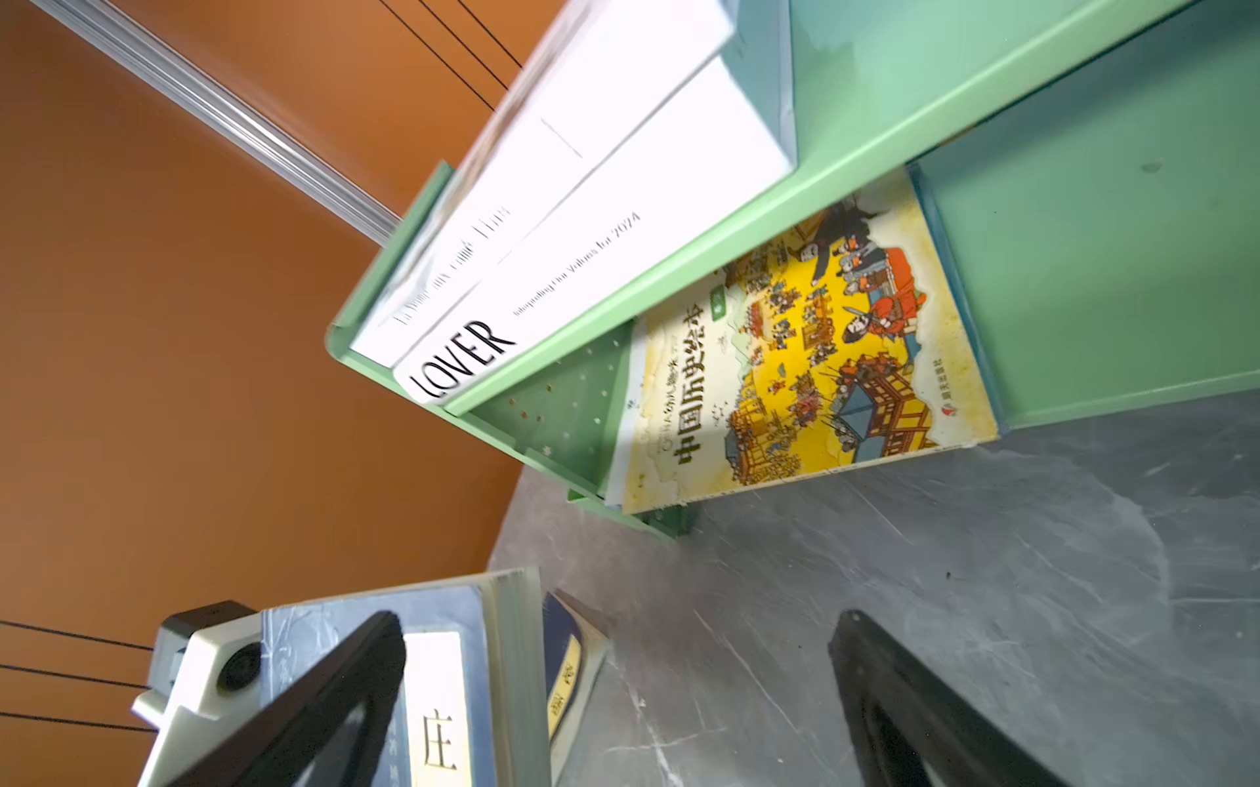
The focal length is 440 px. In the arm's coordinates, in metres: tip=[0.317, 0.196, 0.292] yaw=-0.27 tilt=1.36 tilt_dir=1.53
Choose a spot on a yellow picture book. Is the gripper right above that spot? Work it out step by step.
Yellow picture book: at (807, 367)
Where the gripper would land: (1005, 781)
Gap right in the picture ~ 0.022 m (as if seen from straight overhead; perspective puts the point's pixel left of the landing spot)
Gap up in the picture ~ 0.177 m
Picture right, in the arm's axes = (cos(yaw), sin(yaw)) = (cos(-0.27), sin(-0.27)) = (0.964, -0.267)
Picture up, in the arm's axes = (-sin(yaw), cos(yaw)) = (0.267, 0.964)
Move = gap right * picture right + gap up * picture up = 0.022 * (0.964, -0.267) + 0.177 * (0.267, 0.964) = (0.068, 0.165) m
Goal = tip + move = (0.317, 0.196) + (0.068, 0.165) = (0.385, 0.361) m
Distance to move = sqrt(0.068**2 + 0.165**2) = 0.178 m
Lined up (within 0.02 m)? 0.178 >= 0.02, so no
